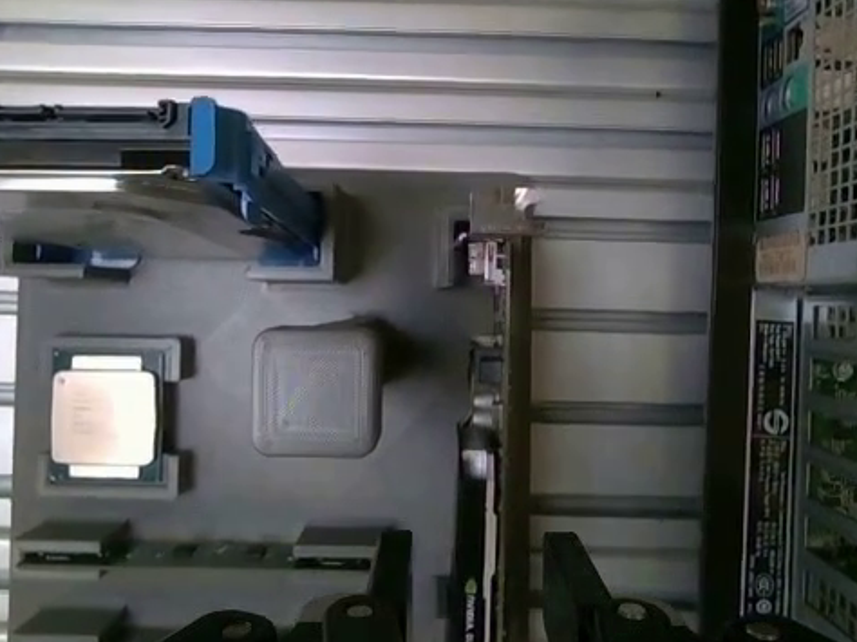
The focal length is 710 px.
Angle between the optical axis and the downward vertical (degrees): 1 degree
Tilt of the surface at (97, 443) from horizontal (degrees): 2 degrees
